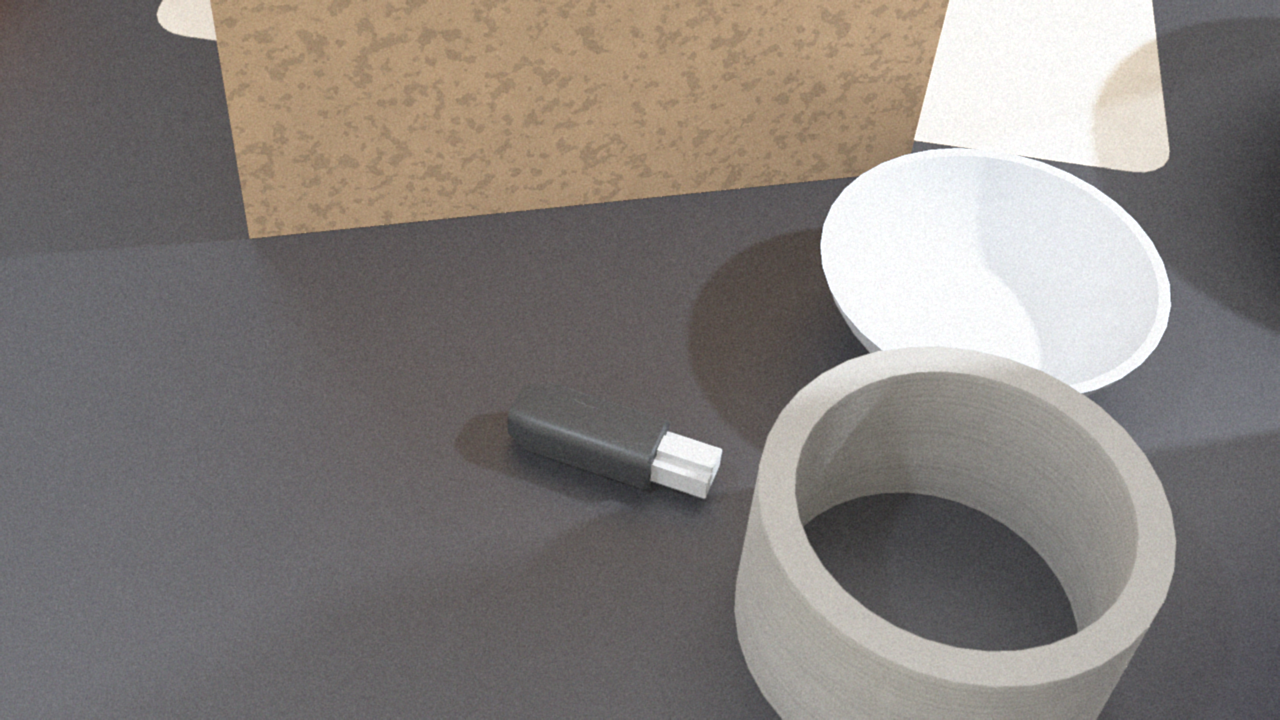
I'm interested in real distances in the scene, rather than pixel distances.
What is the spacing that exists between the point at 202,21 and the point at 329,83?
122 millimetres

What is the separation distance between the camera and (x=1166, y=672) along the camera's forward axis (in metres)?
0.382

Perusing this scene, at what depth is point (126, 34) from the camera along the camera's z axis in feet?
1.689

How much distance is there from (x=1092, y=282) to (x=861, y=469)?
0.101 m

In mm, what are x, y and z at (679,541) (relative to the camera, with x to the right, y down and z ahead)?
(10, 45, 398)

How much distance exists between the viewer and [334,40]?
41.2cm

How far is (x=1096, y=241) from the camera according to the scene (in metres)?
0.452

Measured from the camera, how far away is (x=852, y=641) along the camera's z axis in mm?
327

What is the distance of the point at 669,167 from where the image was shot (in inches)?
18.59

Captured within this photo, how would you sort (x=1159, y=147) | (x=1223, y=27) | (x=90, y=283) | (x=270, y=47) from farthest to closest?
(x=1223, y=27) → (x=1159, y=147) → (x=90, y=283) → (x=270, y=47)

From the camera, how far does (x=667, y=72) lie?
1.458ft

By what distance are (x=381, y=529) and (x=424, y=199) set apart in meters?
0.111

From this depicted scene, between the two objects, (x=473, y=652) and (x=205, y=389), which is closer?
(x=473, y=652)

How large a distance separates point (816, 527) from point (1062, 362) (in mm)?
91

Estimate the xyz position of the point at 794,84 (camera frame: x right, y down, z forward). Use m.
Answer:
(0.044, -0.079, 0.458)

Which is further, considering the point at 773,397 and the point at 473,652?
the point at 773,397

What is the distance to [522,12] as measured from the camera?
419 mm
